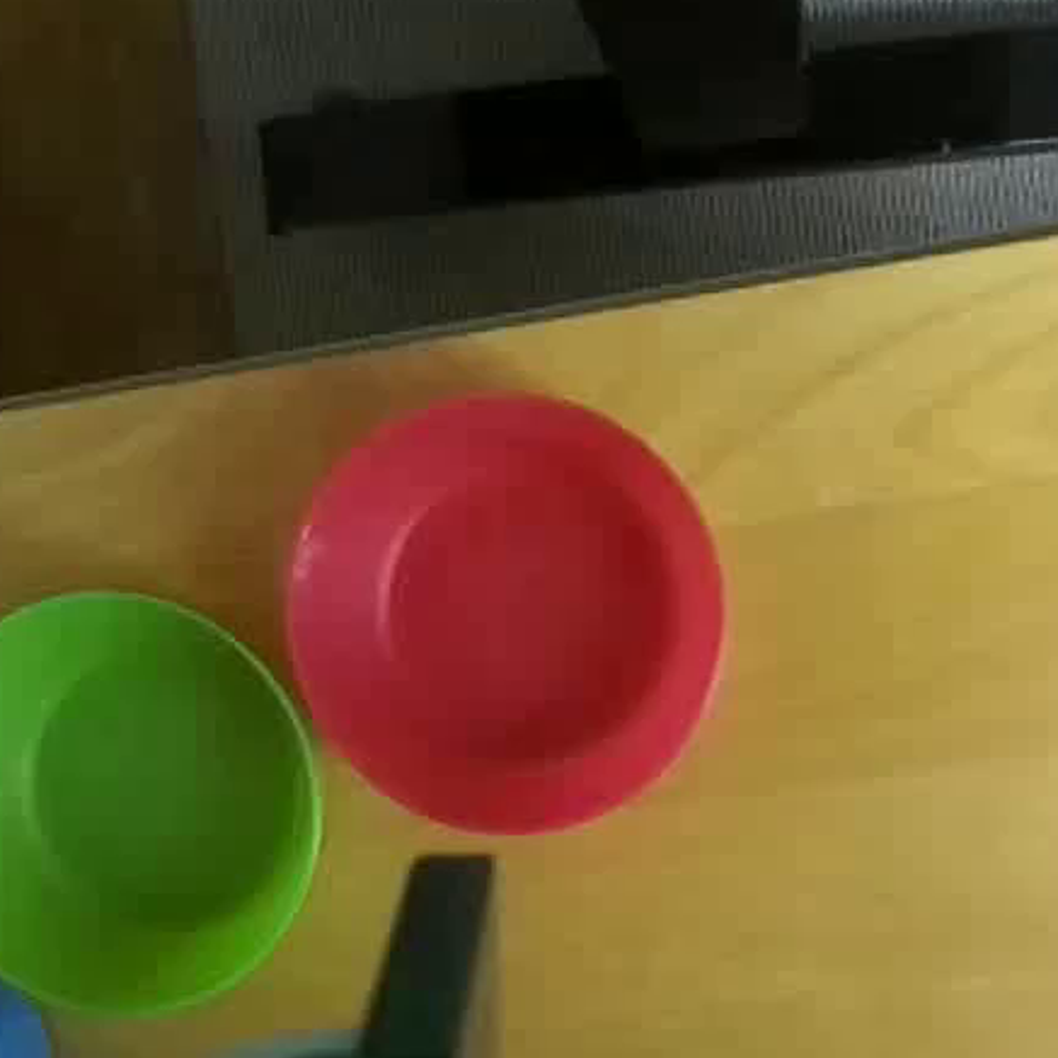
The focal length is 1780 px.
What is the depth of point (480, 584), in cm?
52.1
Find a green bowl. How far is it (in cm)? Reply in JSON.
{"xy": [110, 742], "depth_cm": 53.8}
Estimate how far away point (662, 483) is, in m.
0.49
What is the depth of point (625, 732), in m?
0.51
